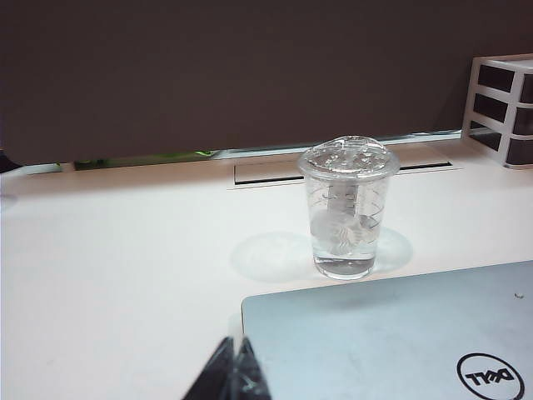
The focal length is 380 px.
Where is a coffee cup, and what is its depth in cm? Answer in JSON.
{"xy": [347, 208], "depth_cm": 34.1}
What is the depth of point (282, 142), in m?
0.735
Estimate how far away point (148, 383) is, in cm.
28.6
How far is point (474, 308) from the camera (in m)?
0.309
